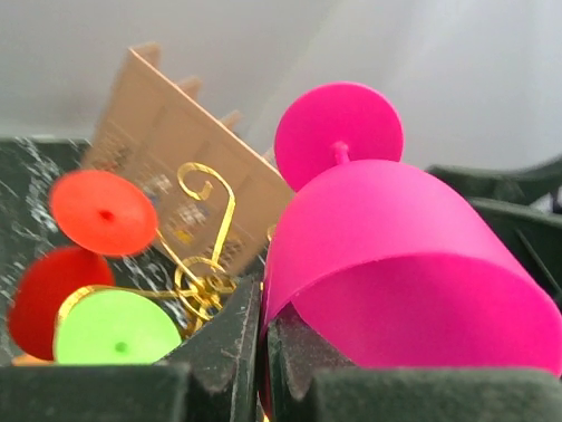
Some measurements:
Input: whats closer to the camera the spot at pixel <9, 270> or the spot at pixel <337, 121>
Output: The spot at pixel <337, 121>
Input: How far away does the spot at pixel <535, 267> sit from the point where this was shot? Roughly is fine. Spell it out.
Output: Two hundred seventy millimetres
Input: Depth estimate for the spot at pixel <520, 58>, please. Roughly is fine. Spell it out.
Output: Seven hundred sixty-six millimetres
